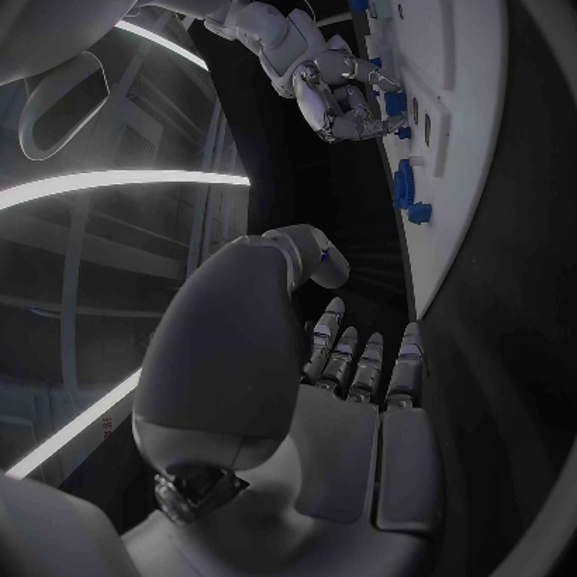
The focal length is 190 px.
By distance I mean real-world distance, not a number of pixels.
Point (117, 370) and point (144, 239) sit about 125 centimeters from each other.
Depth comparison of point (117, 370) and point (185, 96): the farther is point (185, 96).
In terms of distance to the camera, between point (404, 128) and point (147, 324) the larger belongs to point (147, 324).
